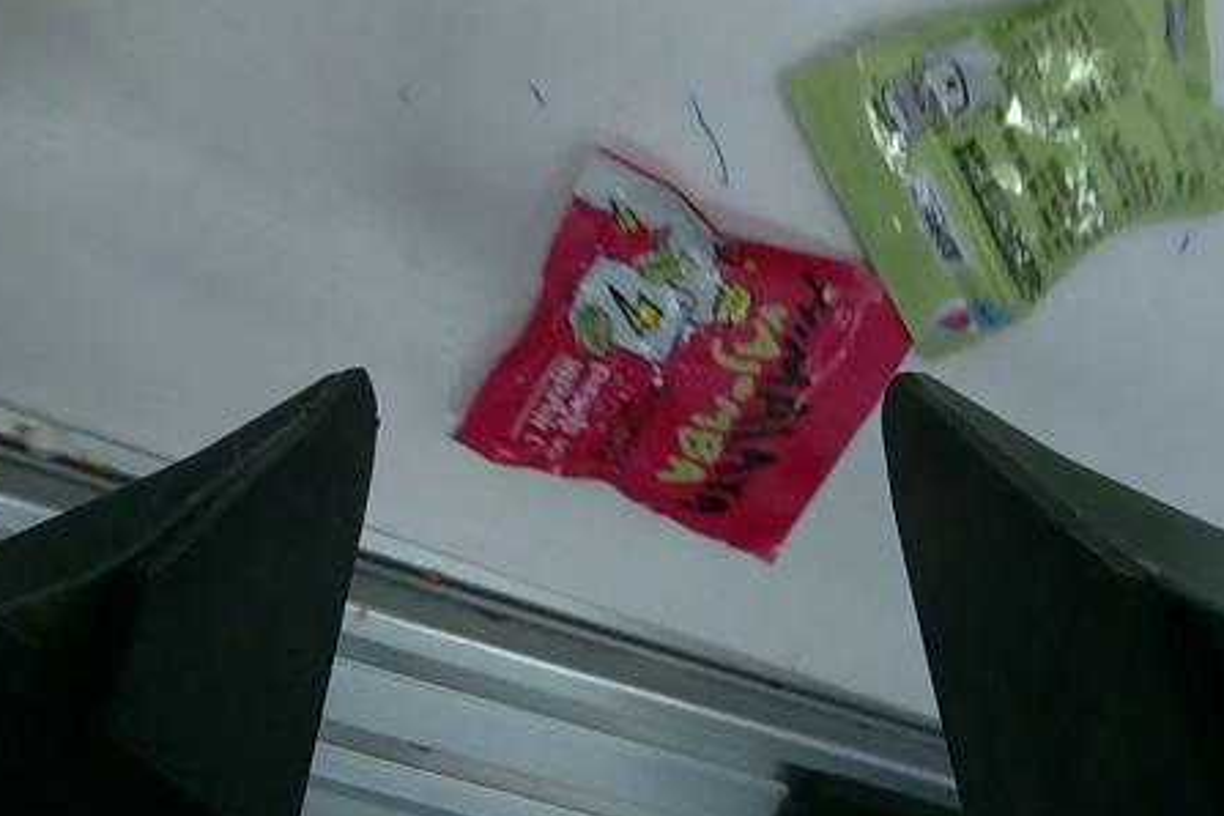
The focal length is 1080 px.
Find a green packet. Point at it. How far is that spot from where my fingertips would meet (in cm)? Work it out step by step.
Where the fingertips would meet: pixel (628, 401), depth ~ 14.9 cm
Green packet: pixel (984, 143), depth ~ 26.3 cm
Forward = object depth - fingertip depth = 26.3 - 14.9 = 11.4 cm
Right of the fingertips ~ 8.6 cm
Down from the fingertips ~ -4.9 cm
Straight-line distance = sqrt(forward**2 + right**2 + down**2) = sqrt(11.4**2 + 8.6**2 + (-4.9)**2) = 15.1 cm
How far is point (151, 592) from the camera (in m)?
0.082
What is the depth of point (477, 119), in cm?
26.3
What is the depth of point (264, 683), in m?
0.107
